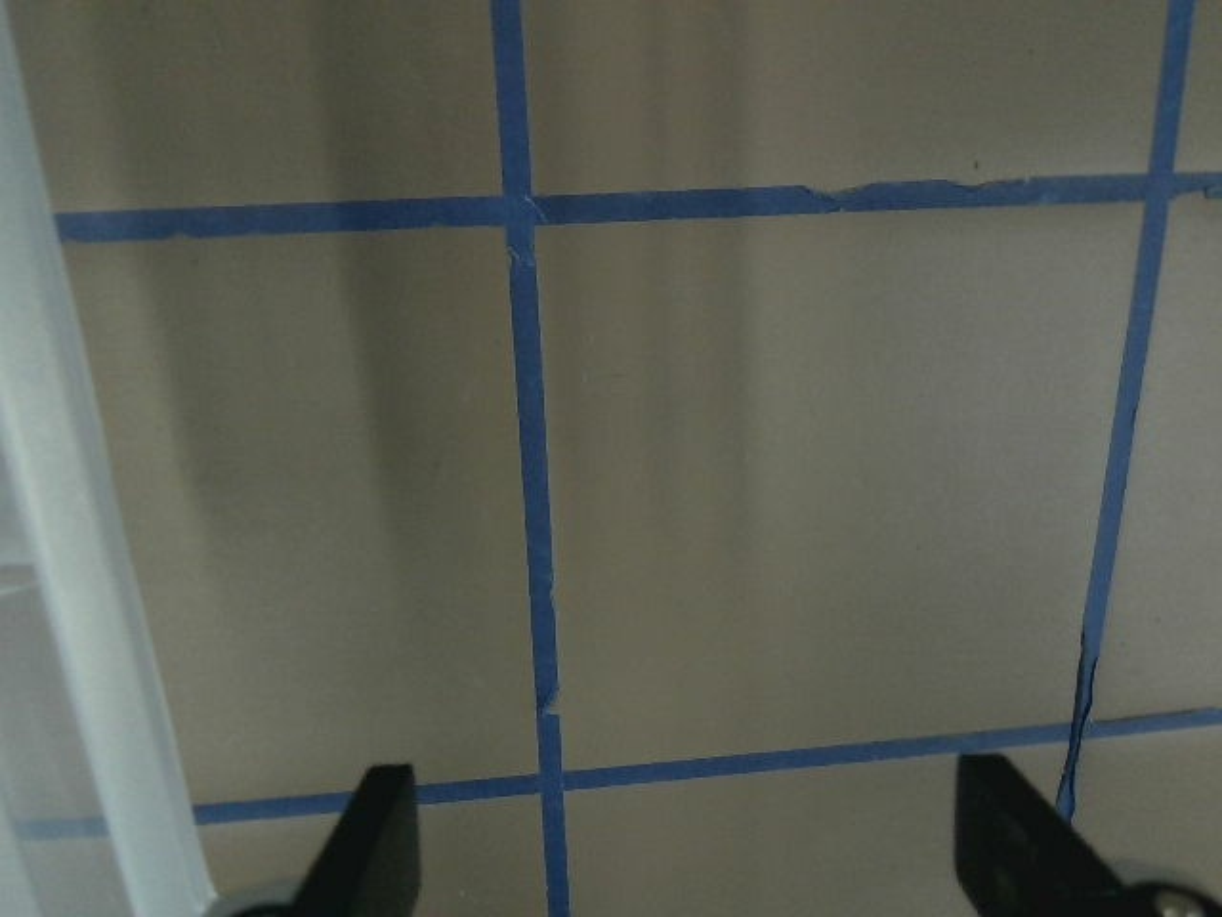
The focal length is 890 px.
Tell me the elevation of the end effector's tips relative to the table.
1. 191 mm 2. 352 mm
1.

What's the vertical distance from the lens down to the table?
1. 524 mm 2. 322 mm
2.

